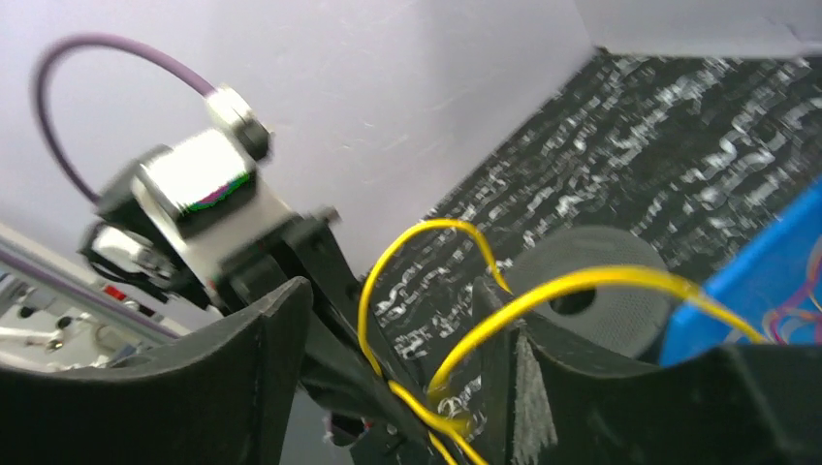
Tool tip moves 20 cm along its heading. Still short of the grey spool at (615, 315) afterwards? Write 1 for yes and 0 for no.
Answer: 0
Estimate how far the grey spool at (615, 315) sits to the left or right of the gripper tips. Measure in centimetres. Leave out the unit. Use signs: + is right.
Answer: 21.8
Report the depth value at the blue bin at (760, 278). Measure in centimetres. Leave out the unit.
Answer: 36.0
